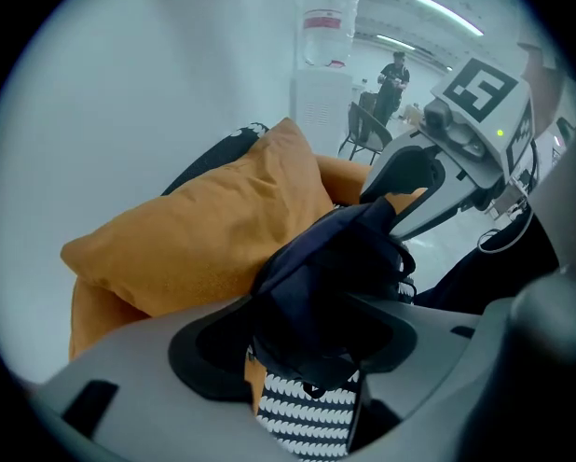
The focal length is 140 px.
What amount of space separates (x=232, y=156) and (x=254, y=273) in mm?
297

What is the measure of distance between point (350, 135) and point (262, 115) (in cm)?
91.6

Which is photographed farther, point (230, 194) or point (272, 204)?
point (272, 204)

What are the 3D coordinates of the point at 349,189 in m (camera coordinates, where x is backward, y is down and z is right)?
(-0.490, -0.156, 0.230)

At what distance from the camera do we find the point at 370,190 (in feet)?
0.479

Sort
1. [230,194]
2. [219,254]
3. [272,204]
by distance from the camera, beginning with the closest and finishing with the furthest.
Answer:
[219,254], [230,194], [272,204]

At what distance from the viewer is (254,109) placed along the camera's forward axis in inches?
15.24

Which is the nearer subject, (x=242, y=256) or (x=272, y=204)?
(x=242, y=256)

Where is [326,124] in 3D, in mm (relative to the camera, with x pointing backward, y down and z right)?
(-675, -614, 217)

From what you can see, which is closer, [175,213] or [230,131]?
[175,213]

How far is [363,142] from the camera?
37.95 inches

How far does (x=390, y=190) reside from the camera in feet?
0.465

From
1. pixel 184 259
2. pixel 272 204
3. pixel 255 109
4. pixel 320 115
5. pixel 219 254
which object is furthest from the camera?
pixel 320 115

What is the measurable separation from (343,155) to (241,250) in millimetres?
1573

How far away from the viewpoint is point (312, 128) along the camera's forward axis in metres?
0.713

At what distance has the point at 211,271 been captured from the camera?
0.331 feet

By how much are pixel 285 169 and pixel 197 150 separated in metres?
0.205

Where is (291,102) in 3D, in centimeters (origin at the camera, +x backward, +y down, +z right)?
(-61.7, -71.6, 1.0)

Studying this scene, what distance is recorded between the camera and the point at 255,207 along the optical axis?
0.532 ft

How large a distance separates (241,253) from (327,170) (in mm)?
465

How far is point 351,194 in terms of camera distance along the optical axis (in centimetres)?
50.2

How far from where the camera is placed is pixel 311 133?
0.743 metres

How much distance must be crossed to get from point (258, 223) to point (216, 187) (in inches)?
2.40
